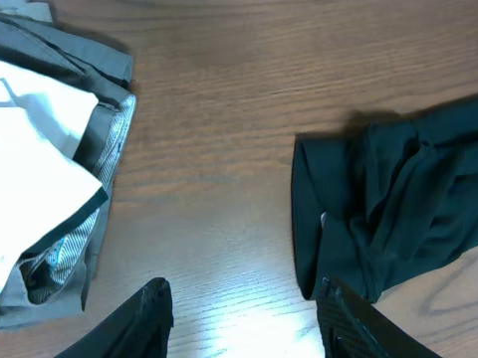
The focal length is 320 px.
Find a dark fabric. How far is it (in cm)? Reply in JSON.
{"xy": [443, 180], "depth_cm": 37.2}
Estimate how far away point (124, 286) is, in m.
0.360
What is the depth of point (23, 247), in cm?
24.6
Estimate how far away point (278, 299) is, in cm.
38.7
